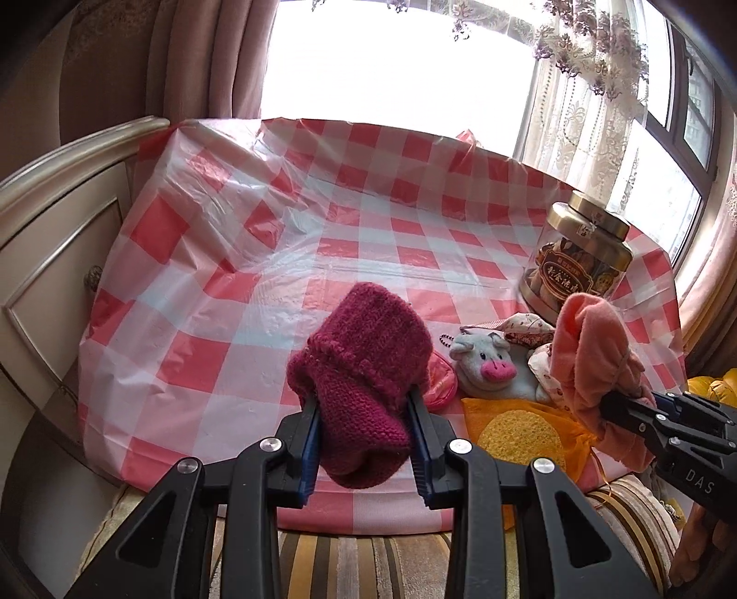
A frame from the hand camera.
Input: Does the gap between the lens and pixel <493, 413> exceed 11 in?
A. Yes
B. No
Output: B
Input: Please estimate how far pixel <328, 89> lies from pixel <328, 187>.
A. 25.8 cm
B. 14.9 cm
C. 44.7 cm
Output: A
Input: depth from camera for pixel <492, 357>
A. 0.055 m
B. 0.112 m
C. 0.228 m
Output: C
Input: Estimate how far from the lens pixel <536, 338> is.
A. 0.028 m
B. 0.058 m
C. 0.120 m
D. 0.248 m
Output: D
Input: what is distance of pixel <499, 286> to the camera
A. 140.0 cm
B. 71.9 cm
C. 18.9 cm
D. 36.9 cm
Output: D
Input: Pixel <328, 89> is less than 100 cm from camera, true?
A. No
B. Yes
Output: B
